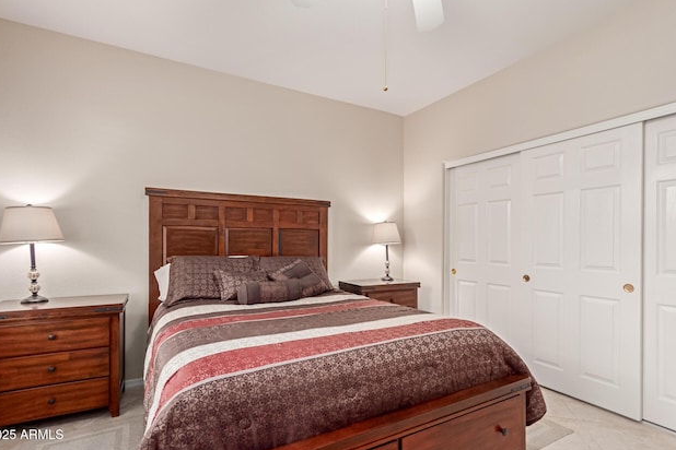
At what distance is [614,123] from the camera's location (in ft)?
8.24

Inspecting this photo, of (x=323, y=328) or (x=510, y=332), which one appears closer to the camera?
(x=323, y=328)

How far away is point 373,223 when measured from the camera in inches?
167

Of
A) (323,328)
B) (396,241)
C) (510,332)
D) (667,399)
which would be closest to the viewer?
(323,328)

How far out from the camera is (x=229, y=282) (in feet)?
8.55

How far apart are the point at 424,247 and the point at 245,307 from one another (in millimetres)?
2424

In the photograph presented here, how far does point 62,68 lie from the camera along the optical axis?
8.90 feet

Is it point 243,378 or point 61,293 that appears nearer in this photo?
point 243,378

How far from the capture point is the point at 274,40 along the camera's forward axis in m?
2.79

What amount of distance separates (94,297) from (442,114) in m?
3.72

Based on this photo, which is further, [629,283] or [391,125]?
[391,125]

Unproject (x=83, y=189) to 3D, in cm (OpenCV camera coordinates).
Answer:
(-200, -28, 277)

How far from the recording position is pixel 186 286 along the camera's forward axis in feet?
8.44

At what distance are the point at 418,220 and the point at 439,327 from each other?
2.53m

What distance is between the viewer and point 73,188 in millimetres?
2741

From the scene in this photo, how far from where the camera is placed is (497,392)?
170 centimetres

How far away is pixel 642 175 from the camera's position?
2.39 m

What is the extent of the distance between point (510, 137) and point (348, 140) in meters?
1.68

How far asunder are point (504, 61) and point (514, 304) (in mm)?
2176

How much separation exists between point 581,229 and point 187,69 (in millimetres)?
3561

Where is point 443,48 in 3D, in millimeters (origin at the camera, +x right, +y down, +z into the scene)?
(869, -1455, 2906)

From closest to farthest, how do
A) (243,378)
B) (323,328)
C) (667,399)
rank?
(243,378), (323,328), (667,399)

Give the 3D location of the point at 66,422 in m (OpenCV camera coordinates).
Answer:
(-1.80, 1.30, 2.34)
